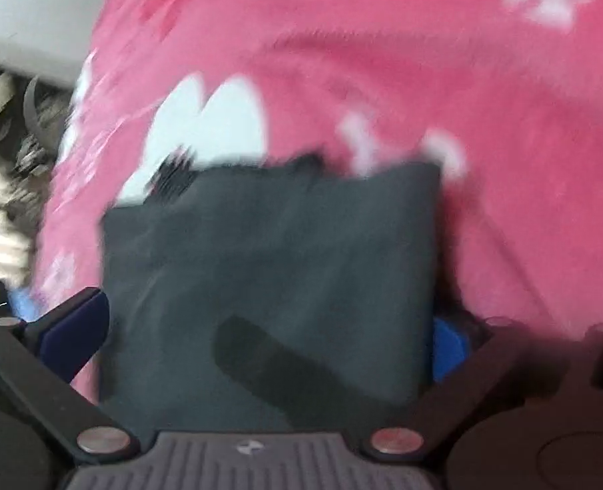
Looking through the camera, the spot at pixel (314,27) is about 224 millimeters away.
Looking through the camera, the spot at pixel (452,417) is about 70 millimeters away.
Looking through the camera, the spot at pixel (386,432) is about 67 millimeters away.
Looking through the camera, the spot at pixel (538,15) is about 126 millimeters away.
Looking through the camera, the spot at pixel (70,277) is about 535 millimeters away.
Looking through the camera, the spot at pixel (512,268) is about 125 millimeters away.
